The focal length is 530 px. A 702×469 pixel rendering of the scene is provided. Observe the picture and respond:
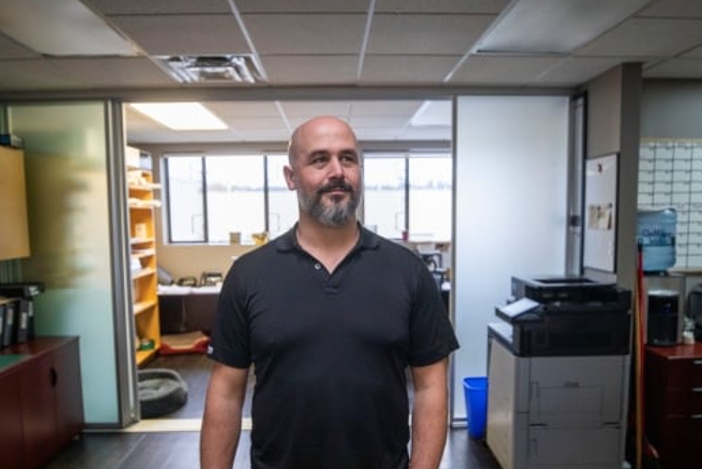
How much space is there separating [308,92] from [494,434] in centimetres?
248

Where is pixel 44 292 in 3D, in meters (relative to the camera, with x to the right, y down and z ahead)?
(-2.15, 0.41, 3.64)

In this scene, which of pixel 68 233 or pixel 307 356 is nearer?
pixel 307 356

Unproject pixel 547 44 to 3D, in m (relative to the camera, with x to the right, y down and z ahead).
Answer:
(1.01, -0.98, 2.90)

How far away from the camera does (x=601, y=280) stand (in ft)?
11.1

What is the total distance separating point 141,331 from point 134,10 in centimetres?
402

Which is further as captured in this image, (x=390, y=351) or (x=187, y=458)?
(x=187, y=458)

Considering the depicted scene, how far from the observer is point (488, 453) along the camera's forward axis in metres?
3.34

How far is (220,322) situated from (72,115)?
2.95 meters

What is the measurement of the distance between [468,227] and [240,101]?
1782mm

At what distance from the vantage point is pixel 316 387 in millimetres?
1250

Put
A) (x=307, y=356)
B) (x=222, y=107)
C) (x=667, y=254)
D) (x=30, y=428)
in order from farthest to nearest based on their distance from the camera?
(x=222, y=107) → (x=667, y=254) → (x=30, y=428) → (x=307, y=356)

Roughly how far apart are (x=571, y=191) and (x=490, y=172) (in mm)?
578

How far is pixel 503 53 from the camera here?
119 inches

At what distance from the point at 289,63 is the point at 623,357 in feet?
7.97

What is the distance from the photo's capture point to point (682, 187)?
146 inches

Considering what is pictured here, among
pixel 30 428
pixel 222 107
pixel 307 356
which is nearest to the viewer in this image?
pixel 307 356

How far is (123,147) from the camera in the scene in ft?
12.2

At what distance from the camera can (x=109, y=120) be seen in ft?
12.0

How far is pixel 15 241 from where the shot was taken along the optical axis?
3362 millimetres

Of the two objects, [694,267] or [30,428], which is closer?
[30,428]

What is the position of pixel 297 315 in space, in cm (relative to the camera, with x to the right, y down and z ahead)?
(-13, 20, 127)

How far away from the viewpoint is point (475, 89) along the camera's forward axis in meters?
3.71
